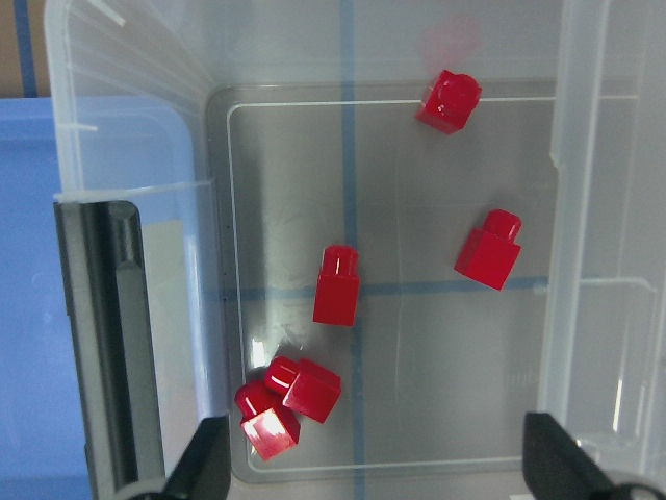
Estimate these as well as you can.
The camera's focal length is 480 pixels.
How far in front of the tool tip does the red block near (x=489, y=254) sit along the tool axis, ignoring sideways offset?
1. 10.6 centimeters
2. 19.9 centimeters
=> 2
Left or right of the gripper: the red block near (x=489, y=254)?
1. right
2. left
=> 1
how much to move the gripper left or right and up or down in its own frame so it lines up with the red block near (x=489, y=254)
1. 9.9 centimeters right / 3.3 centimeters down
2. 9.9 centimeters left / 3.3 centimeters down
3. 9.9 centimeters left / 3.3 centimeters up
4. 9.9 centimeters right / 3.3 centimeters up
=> 4
